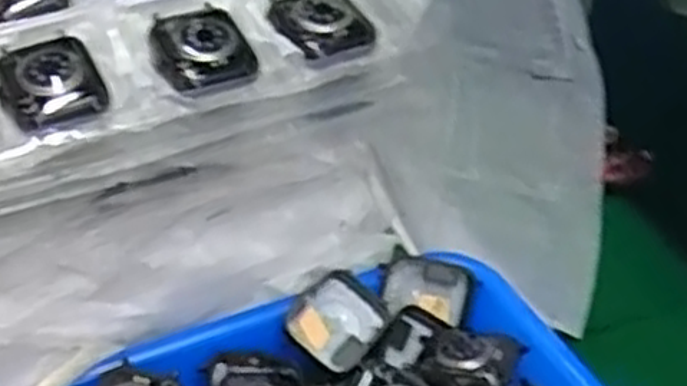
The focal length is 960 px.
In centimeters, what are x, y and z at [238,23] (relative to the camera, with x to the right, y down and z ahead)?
(-4.4, -7.0, 39.8)

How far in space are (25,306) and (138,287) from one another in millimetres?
51

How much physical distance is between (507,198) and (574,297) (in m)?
0.06

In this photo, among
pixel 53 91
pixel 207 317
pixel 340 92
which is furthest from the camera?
pixel 207 317

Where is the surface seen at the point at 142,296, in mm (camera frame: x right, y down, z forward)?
(-87, 45, 407)

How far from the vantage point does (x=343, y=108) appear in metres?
0.39

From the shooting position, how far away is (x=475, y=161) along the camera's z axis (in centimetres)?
46.8

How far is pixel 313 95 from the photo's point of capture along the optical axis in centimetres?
38.1

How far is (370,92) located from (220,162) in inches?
2.66

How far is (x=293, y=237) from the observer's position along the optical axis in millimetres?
434

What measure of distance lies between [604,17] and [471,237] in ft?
2.13

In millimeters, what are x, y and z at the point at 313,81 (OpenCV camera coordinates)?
(-12, -44, 379)

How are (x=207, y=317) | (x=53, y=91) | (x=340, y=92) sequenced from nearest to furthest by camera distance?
1. (x=53, y=91)
2. (x=340, y=92)
3. (x=207, y=317)

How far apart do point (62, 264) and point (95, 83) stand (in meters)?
0.08

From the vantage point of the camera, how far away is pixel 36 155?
0.33 m

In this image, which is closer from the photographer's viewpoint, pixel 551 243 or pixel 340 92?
pixel 340 92

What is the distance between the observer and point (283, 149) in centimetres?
38.9

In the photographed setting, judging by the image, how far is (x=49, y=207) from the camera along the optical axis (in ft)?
1.14

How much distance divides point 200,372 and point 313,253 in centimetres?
7.6

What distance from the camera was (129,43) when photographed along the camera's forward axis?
1.243 ft

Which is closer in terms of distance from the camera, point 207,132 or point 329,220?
point 207,132

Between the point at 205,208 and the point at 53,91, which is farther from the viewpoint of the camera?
the point at 205,208

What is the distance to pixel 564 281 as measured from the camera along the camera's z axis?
44.0cm
